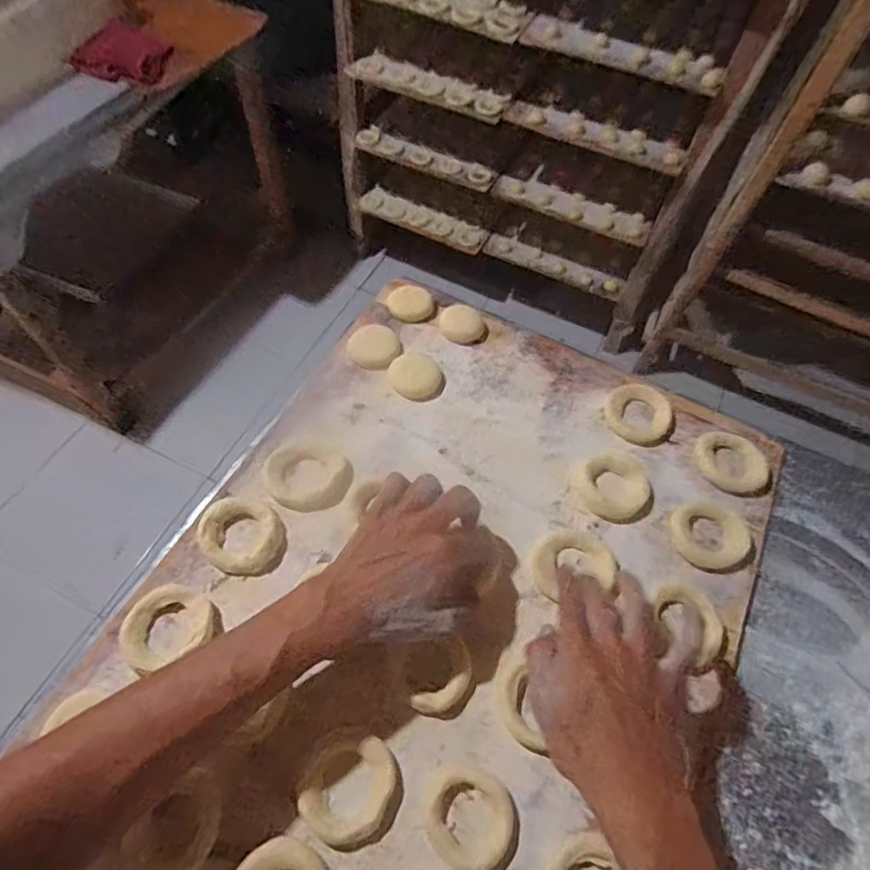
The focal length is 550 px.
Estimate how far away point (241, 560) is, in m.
0.44
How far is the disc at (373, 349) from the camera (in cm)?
54.8
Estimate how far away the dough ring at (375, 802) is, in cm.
36.4
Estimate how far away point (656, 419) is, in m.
0.52
